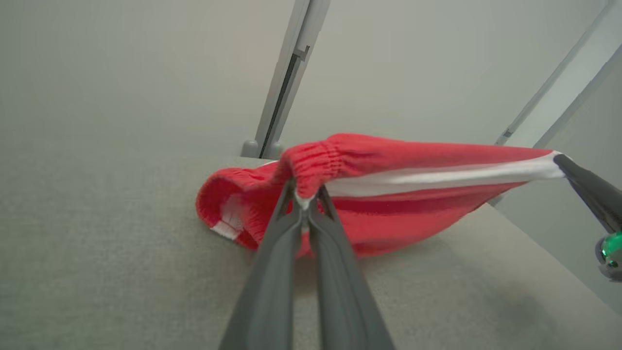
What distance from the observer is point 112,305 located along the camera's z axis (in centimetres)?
13.6

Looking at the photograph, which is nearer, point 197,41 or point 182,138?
point 197,41

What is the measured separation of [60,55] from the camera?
15.28 inches

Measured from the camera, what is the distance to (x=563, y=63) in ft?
2.842

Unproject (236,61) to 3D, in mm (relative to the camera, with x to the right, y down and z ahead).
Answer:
(-157, -228, 505)

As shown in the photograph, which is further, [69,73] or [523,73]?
[523,73]

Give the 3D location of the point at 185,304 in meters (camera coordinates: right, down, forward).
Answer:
(-0.081, 0.088, 0.151)

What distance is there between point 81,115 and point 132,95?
10.9cm

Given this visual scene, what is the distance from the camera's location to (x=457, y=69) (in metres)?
0.729

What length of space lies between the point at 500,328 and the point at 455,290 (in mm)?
55

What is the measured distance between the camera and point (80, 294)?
0.133 m

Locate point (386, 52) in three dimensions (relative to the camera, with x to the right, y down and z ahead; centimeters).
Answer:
(19.7, -30.3, 61.6)

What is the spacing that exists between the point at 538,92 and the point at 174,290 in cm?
135.2

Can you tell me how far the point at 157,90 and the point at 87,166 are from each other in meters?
0.324

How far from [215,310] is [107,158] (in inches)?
7.68

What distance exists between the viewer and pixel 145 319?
5.38 inches

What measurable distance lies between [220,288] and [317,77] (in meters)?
0.537

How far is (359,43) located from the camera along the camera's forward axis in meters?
0.579

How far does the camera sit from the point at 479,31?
0.673m

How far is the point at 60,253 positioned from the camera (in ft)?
0.479

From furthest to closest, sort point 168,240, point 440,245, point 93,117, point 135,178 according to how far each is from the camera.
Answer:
point 93,117
point 440,245
point 135,178
point 168,240

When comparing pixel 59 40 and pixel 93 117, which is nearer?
pixel 59 40

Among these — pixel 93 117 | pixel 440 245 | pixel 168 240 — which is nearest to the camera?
pixel 168 240
